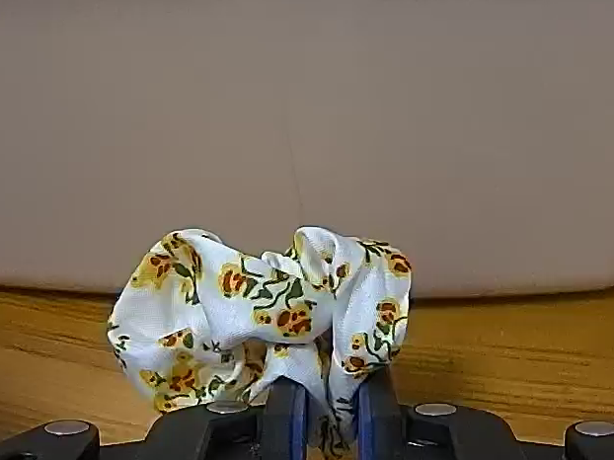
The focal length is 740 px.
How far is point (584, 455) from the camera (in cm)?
8.3
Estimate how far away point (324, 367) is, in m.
0.125
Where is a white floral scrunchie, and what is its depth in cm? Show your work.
Position in the image: (259, 315)
Opposite edges: (122, 290), (393, 359)
Span in the image = √((393 - 122)² + (359 - 290)²) = 280 px
Real span ≈ 4.9 cm
Depth = focal length × real span / span in the image = 740 × 4.9 / 280 = 13.0 cm
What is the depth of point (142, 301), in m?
0.126
